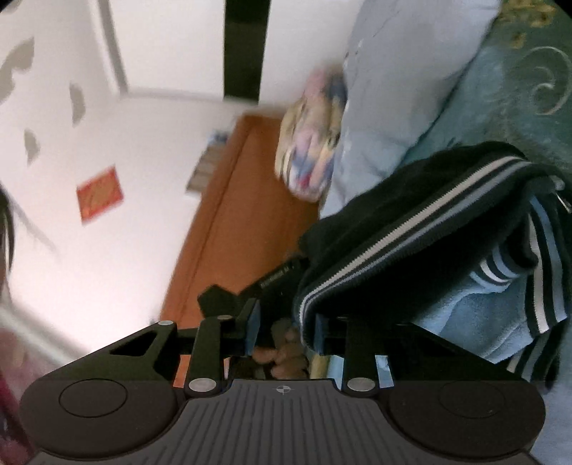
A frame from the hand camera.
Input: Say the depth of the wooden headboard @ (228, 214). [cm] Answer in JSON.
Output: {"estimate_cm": 131.4}
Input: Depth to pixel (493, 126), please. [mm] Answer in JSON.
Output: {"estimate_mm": 201}
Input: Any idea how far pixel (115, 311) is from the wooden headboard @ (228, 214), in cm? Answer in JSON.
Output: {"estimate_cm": 81.6}
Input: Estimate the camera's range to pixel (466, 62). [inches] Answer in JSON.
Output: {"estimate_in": 9.1}
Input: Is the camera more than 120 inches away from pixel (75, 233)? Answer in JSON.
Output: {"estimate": false}
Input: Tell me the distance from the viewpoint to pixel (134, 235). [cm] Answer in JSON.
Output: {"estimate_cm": 138.2}
